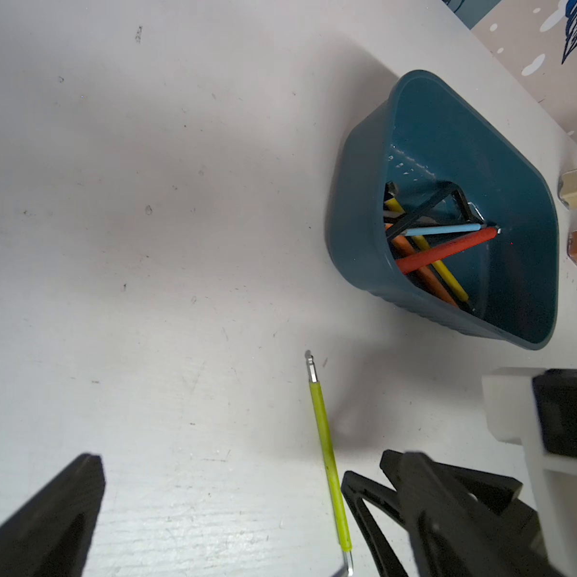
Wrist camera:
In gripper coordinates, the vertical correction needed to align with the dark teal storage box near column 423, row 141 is 62 mm up.
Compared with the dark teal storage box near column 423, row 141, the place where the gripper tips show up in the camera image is lower.
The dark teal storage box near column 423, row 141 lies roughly 299 mm from the fingertips.
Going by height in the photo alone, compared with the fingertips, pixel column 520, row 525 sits lower.
